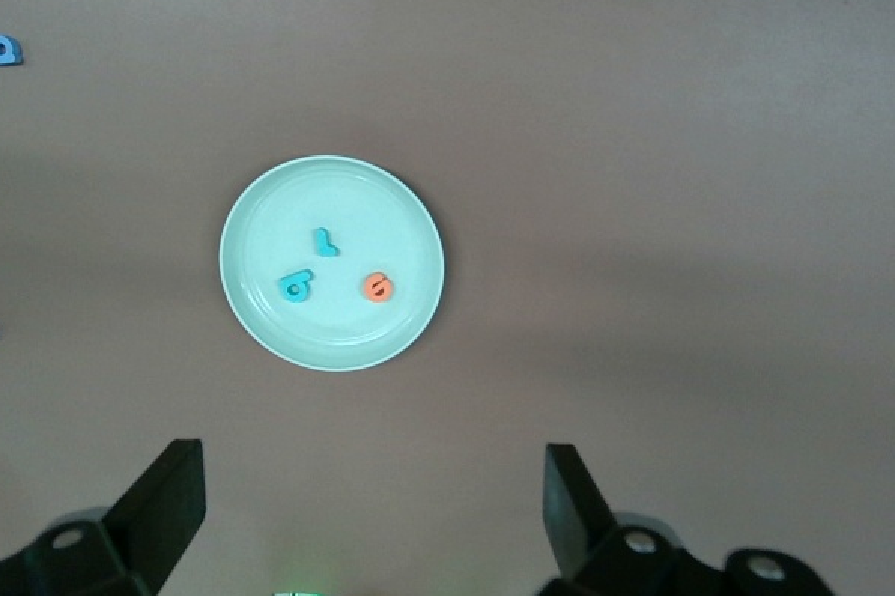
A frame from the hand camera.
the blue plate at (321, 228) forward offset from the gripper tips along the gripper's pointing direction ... 36.4 centimeters
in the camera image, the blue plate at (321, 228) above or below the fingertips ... above
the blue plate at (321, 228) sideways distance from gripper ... left 7.2 centimeters
